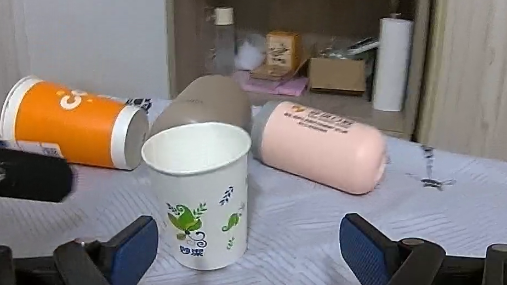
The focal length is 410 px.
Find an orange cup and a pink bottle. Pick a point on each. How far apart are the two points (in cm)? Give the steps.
Orange cup: at (103, 131), depth ≈ 35.6 cm
Pink bottle: at (322, 146), depth ≈ 34.1 cm
Offset in the image plane ≈ 19.5 cm
Depth offset = 35.6 - 34.1 = 1.5 cm
Total distance = √(offset in the image plane² + depth offset²) = √(19.5² + 1.5²) = 19.6 cm
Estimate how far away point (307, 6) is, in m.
0.974
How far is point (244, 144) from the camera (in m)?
0.257
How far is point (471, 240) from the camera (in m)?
0.279
